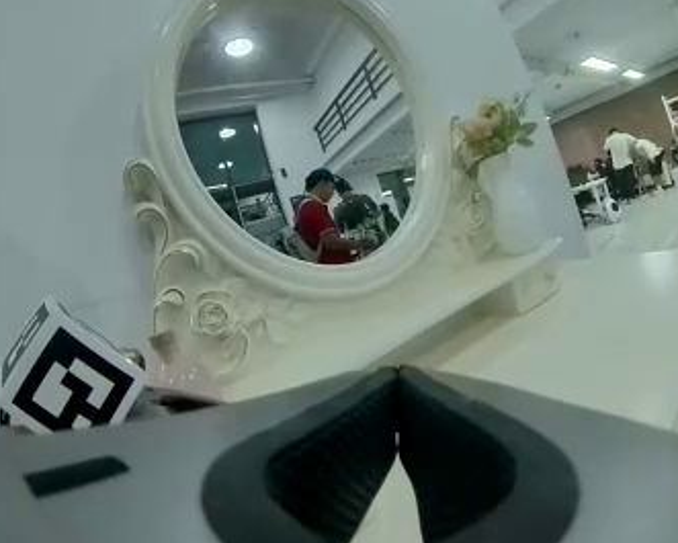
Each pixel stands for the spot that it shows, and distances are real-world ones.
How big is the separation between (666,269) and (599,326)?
0.680ft

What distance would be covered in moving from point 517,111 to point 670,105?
4.870 metres

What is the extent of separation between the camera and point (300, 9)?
50.7 cm

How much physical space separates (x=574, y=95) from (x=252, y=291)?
4.989m

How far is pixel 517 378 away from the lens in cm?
34.1

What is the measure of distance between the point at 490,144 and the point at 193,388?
0.594 metres

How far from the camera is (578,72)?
9.054ft

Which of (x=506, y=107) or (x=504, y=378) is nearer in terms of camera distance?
(x=504, y=378)

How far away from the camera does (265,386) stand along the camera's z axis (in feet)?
1.267

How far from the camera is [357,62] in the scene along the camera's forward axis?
1.848 ft

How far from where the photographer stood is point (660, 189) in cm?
288.3

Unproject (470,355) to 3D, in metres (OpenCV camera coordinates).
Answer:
(0.195, 0.134, 0.445)

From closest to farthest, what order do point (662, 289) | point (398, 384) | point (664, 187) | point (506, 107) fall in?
point (398, 384)
point (662, 289)
point (506, 107)
point (664, 187)

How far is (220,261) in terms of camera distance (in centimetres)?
42.5

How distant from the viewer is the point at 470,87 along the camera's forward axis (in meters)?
0.653

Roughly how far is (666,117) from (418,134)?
493.3cm

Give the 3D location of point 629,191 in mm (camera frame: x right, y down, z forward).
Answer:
(4109, -1005, 3109)

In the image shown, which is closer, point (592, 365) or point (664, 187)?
point (592, 365)

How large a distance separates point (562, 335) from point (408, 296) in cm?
25.4

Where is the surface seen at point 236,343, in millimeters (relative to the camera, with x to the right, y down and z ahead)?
(-139, 98, 424)

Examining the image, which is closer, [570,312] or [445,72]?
[570,312]

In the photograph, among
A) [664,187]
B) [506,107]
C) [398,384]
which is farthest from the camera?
[664,187]

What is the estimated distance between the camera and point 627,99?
2787 millimetres
